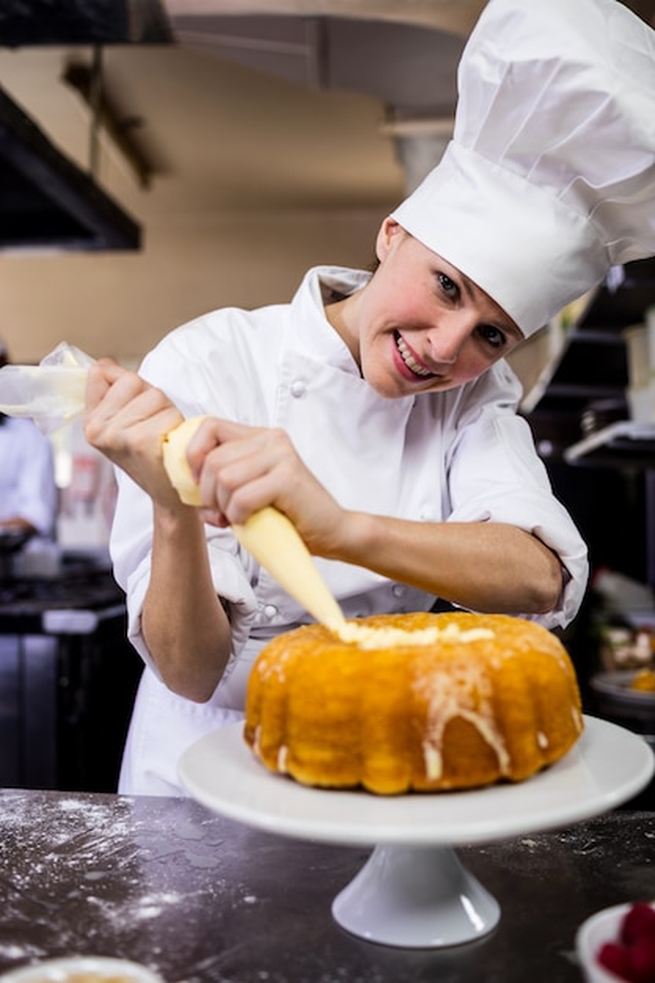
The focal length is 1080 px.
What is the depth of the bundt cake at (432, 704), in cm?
83.9
